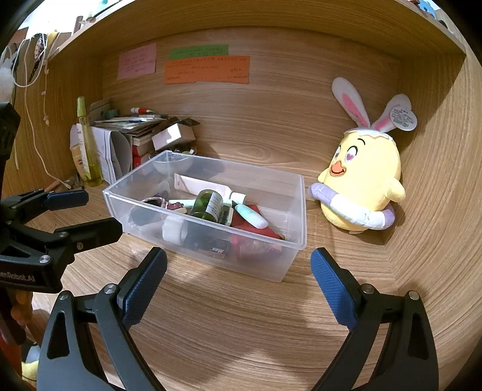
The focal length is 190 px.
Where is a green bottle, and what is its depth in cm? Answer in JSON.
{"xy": [208, 205], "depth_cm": 25.0}
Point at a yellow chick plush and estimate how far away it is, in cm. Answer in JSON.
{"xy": [360, 182], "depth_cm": 22.2}
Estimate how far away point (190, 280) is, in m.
0.202
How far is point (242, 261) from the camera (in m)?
0.200
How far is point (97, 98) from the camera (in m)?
0.393
